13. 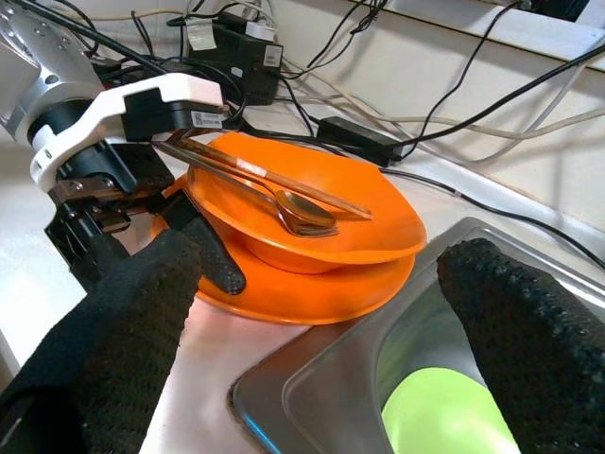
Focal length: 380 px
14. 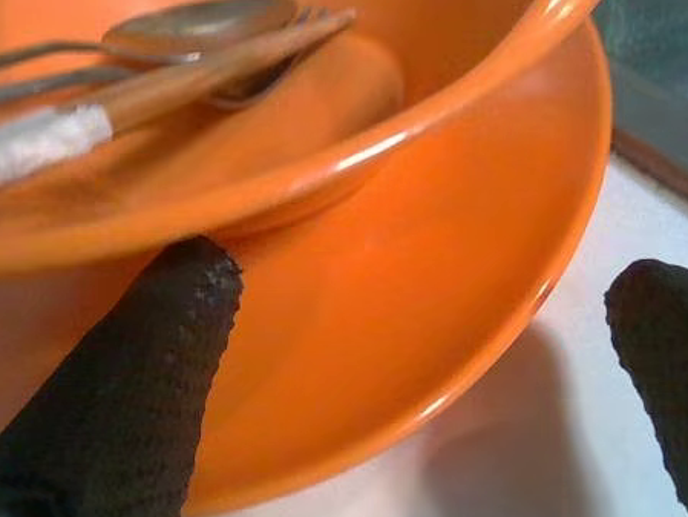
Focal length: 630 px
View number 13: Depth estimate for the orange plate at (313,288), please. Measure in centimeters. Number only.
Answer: 28.6
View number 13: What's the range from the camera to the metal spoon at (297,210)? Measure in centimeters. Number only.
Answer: 31.6
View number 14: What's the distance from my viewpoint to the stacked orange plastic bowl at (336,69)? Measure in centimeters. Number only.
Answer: 16.6
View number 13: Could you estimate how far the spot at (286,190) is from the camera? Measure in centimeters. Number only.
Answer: 31.3
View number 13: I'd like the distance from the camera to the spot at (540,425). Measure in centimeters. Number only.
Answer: 6.8
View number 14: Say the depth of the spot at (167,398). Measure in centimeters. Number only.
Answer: 7.3
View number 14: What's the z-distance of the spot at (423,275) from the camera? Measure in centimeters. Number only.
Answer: 12.7
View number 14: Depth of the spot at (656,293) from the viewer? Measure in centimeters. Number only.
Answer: 8.8
